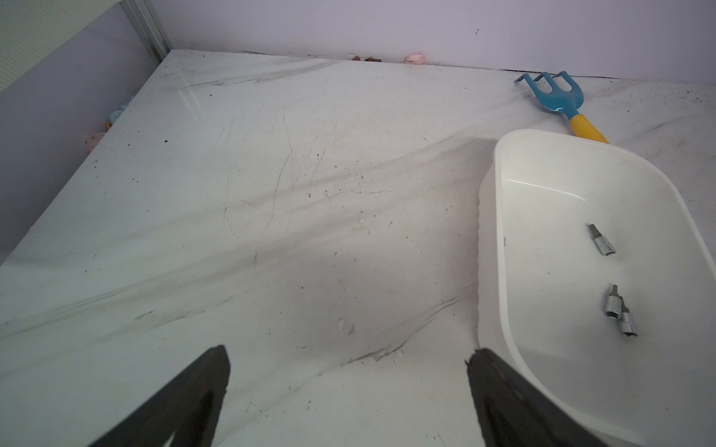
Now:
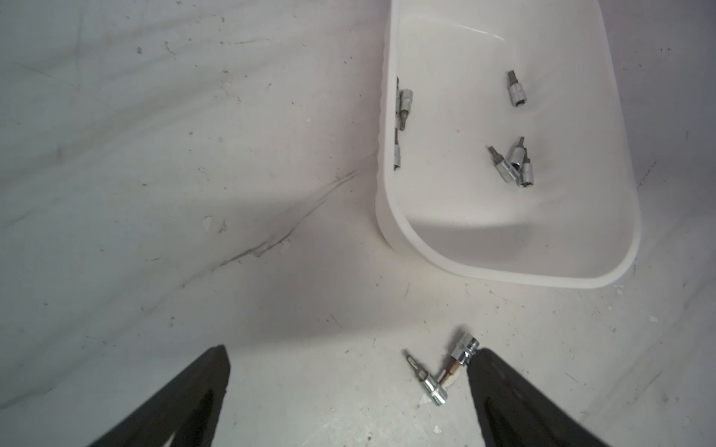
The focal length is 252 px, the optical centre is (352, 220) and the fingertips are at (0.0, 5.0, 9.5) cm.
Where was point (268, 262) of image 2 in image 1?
[385, 367]
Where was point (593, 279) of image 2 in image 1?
out of view
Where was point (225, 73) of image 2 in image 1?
[361, 213]
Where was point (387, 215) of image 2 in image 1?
[497, 339]
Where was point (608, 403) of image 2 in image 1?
out of view
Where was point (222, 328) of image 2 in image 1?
[346, 420]
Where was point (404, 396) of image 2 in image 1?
out of view
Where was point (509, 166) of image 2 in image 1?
[607, 314]
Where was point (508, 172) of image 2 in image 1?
[607, 319]
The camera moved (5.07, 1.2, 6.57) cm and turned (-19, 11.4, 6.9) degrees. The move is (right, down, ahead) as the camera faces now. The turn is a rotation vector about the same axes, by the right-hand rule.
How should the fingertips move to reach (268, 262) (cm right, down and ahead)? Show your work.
Match in image 1: (385, 367)
Lens distortion: small
With the camera's turn undone = (385, 367) rotated by (19, -11.4, -6.9) degrees = (344, 268)
Parallax in x = 344 - 268 = 76 px
Pixels from centre = 344 - 352 = -8 px
Depth = (focal length * move right - pixels from centre * move ahead) / parallax = (252 * 5.07 - (-8) * 6.57) / 76 = (1277.64 - (-52.56)) / 76 = 1330.2 / 76 = 17.5 cm
Right of the camera ≈ -5.8 cm
Down from the camera ≈ 2.7 cm
Offset = (right, down, depth) - fingertips = (-5.8, 2.7, 17.5) - (0.0, 5.0, 9.5) = (-5.8, -2.3, 8.0) cm
Between the fingers? no
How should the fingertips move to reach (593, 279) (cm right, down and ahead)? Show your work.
Match in image 1: out of view, so can't triangulate
Depth by eye ≈ 13.9 cm
Right of the camera ≈ 13.4 cm
Down from the camera ≈ 3.1 cm
Offset = (right, down, depth) - fingertips = (13.4, 3.1, 13.9) - (0.0, 5.0, 9.5) = (13.4, -1.9, 4.4) cm
Between the fingers? no
